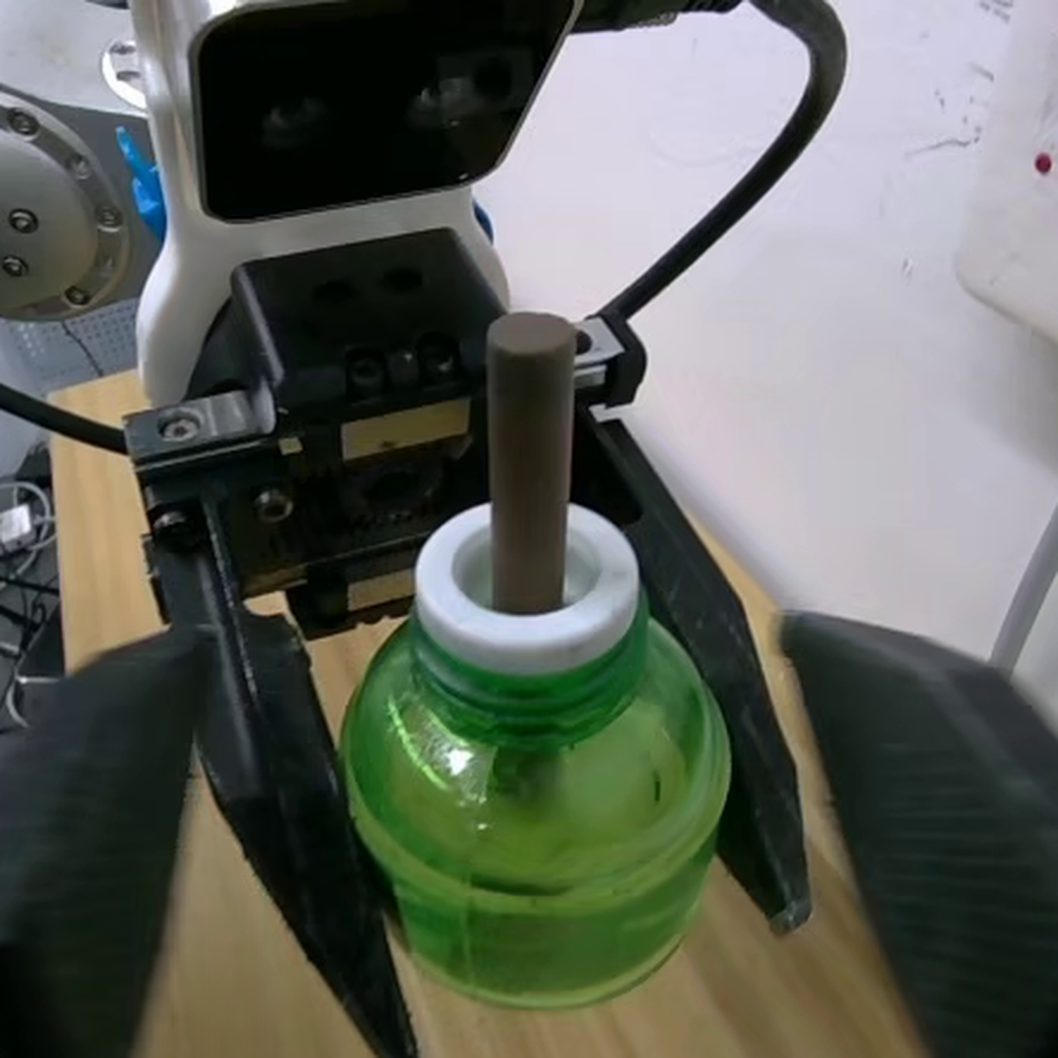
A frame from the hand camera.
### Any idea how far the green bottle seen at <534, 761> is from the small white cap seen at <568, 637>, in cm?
1.5

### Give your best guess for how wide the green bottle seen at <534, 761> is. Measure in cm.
4.0

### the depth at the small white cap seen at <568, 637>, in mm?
84

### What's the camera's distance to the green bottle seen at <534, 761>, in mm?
91

